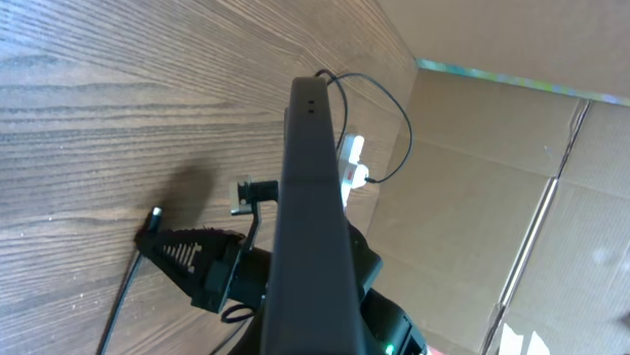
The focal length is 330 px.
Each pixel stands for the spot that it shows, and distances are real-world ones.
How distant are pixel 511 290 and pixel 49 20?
110.8 centimetres

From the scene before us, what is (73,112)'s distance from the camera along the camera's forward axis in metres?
0.25

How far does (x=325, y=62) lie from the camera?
21.51 inches

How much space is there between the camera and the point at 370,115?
2.633 feet

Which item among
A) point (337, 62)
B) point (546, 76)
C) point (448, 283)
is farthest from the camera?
point (448, 283)

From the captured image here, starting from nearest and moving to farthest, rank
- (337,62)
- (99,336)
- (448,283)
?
(99,336), (337,62), (448,283)

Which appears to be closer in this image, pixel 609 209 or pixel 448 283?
pixel 609 209

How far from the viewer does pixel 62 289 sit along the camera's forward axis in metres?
0.29

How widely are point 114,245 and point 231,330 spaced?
1.029 feet

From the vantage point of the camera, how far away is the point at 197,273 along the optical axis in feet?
1.04

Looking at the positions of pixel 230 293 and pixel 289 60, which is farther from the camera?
pixel 289 60

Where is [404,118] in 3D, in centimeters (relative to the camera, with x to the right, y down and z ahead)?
(28.6, -18.8, 106.3)

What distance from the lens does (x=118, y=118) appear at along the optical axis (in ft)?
0.93

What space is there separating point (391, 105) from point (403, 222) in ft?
1.25

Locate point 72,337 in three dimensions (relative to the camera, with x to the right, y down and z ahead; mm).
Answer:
(-227, 149, 310)

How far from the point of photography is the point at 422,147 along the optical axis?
3.420 ft

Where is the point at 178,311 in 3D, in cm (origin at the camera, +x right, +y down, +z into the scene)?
(-17.7, 17.3, 42.9)

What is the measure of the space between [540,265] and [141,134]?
3.339 ft

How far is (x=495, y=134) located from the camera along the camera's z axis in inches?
37.31

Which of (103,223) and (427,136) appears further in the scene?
(427,136)

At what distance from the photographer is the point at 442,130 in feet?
3.32

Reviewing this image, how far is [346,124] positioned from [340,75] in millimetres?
119

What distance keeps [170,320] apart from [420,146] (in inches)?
33.61
